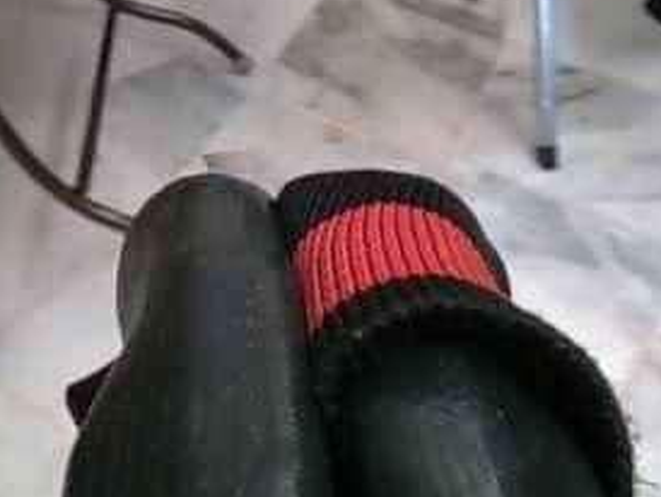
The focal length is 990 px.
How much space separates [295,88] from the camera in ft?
4.539

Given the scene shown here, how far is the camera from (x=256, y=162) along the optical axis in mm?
1262

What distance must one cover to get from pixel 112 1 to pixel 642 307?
0.753 m

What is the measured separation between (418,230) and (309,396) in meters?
0.016

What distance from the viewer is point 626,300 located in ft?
3.764

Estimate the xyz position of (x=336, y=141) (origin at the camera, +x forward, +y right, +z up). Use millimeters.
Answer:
(1310, 6, 143)

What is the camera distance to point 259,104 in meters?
1.348

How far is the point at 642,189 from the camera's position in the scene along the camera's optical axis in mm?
1286

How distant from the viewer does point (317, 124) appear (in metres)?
1.332

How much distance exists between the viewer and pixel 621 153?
4.385ft

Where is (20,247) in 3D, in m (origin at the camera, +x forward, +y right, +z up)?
(1.118, -0.359, 0.001)

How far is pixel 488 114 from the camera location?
1.377 m

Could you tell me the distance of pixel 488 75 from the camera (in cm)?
144.6

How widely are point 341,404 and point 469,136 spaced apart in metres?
1.294

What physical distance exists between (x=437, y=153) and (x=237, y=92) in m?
0.290

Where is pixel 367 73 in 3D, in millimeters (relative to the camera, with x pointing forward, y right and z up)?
(1428, 53, 254)
